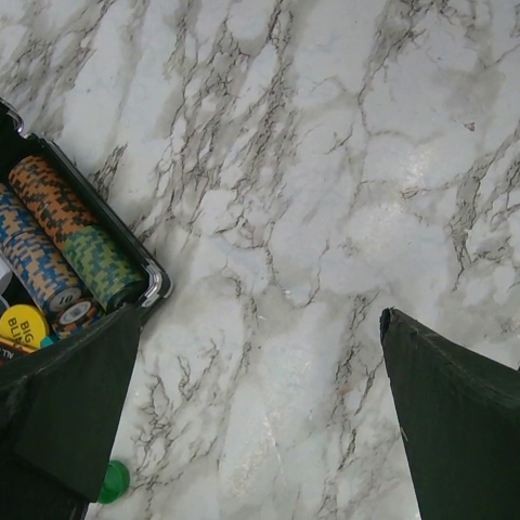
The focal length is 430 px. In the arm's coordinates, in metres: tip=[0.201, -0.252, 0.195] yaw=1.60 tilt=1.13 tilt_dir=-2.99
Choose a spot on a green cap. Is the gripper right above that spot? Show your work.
Green cap: pixel (117, 479)
Spot straight below the gripper: (331, 344)
Gap right in the picture ≈ -0.171 m
Gap up in the picture ≈ -0.102 m
Picture right, in the arm's axes = (cos(yaw), sin(yaw)) = (cos(1.60), sin(1.60)) = (-0.029, 1.000)
Picture up, in the arm's axes = (-sin(yaw), cos(yaw)) = (-1.000, -0.029)
Move = gap right × picture right + gap up × picture up = -0.171 × (-0.029, 1.000) + (-0.102) × (-1.000, -0.029) = (0.107, -0.168) m
Goal = tip + move = (0.201, -0.252) + (0.107, -0.168) = (0.308, -0.420) m
Distance to move = √(0.107² + (-0.168)²) = 0.199 m
Lined up (within 0.02 m)? 0.199 ≥ 0.02, so no
